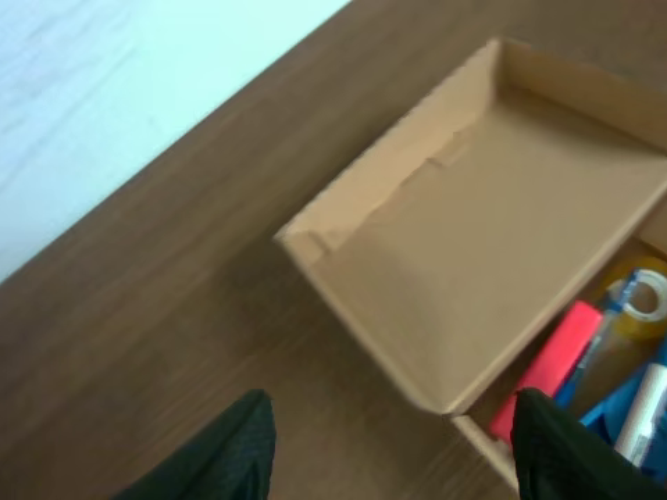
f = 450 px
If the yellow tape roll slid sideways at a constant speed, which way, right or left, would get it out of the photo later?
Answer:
left
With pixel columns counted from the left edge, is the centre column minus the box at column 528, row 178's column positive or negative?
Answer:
negative
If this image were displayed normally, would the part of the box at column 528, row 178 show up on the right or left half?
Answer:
right
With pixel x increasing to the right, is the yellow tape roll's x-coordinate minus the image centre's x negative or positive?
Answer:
positive
